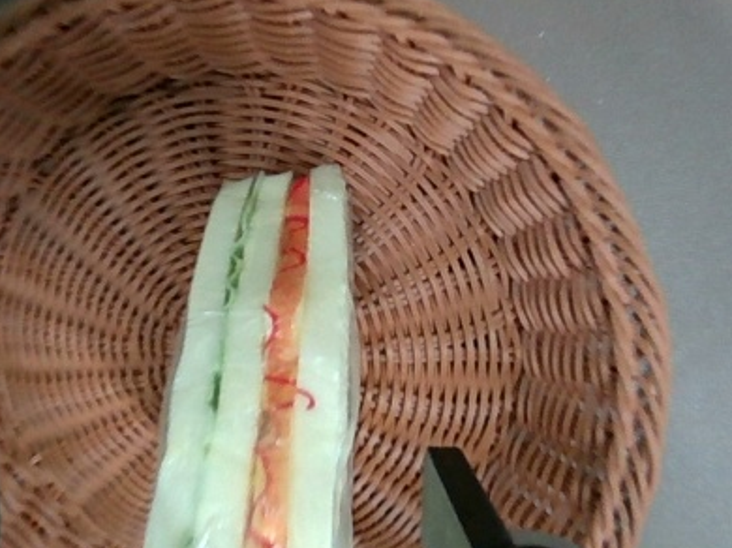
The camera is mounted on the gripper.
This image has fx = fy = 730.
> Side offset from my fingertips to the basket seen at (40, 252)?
Just about 8.1 cm to the left.
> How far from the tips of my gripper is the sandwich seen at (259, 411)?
I'd put it at 4.1 cm.
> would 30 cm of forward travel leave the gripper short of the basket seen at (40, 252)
No
